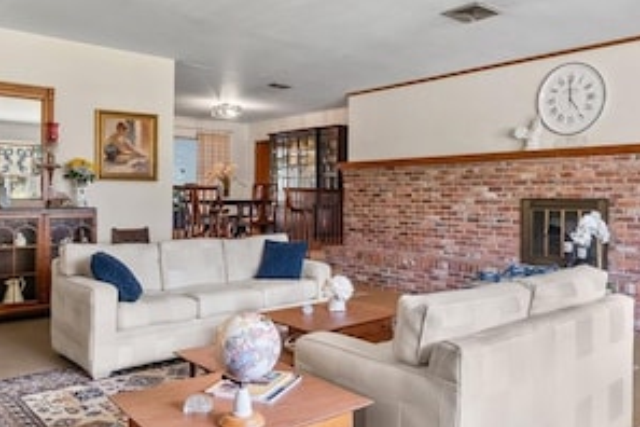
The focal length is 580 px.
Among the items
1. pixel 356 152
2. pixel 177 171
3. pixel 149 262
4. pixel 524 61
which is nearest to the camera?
pixel 149 262

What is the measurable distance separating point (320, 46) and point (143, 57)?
6.13 ft

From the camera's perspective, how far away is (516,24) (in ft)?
14.4

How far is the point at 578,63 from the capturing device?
498cm

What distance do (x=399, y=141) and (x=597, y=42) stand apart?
2589 millimetres

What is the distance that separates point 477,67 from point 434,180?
1.29 m

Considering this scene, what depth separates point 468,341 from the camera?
184 centimetres

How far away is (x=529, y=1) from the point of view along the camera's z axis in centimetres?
385

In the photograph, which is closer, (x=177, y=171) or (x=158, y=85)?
(x=158, y=85)

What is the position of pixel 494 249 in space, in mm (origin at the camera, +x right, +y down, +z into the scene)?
(1783, 354, 5652)

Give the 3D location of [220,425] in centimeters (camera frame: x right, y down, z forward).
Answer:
(-27, 61, 171)

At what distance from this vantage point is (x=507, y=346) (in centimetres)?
189

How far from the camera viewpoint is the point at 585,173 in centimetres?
489

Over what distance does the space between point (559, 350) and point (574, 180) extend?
328 centimetres

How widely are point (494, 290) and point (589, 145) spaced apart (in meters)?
3.35

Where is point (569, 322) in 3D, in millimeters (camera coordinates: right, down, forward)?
(984, 423, 2166)

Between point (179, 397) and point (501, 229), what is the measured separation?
4.31 metres

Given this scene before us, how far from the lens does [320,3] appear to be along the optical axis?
161 inches

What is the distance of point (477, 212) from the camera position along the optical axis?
229 inches

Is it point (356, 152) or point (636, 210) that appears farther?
point (356, 152)

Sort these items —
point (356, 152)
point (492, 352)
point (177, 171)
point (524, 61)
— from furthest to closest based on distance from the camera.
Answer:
1. point (177, 171)
2. point (356, 152)
3. point (524, 61)
4. point (492, 352)

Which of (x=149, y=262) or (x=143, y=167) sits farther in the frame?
(x=143, y=167)

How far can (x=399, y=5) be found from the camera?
4.06m
